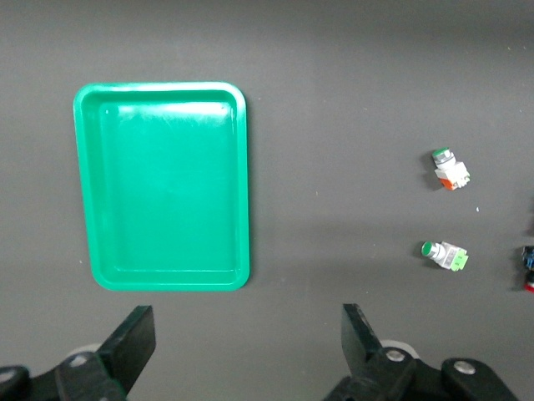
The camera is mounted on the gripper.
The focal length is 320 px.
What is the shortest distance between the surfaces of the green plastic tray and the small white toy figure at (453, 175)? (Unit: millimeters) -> 288
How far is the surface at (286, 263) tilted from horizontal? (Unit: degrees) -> 0
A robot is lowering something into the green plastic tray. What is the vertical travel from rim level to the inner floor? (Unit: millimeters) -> 29
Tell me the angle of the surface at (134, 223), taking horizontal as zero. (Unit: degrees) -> 0
